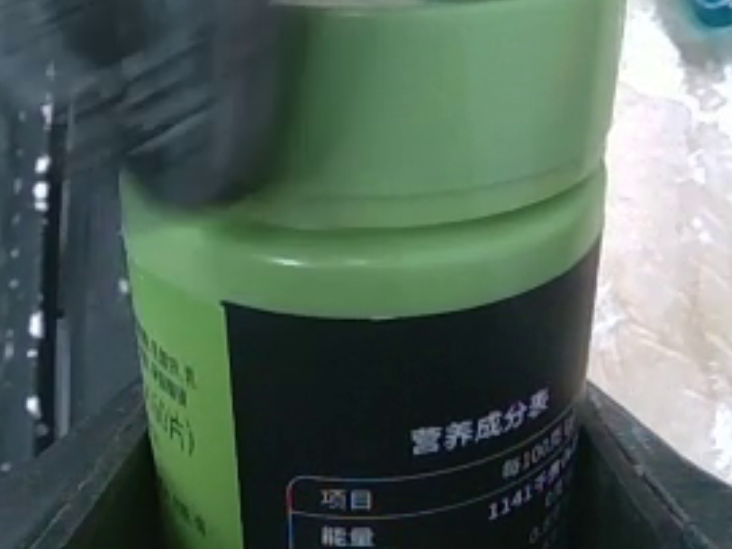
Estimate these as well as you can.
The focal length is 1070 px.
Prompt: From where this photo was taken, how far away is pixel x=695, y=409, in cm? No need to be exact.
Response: 27 centimetres

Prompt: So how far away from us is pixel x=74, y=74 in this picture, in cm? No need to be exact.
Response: 7 centimetres

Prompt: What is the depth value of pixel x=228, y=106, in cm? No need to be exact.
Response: 7 centimetres

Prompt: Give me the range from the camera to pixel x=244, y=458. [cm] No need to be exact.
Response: 10 centimetres

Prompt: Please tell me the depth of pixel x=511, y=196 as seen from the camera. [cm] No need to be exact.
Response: 9 centimetres

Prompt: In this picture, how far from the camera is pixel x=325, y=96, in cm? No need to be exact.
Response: 8 centimetres

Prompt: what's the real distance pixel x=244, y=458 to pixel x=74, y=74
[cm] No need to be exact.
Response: 4 centimetres

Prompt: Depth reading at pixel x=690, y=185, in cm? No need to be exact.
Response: 28 centimetres

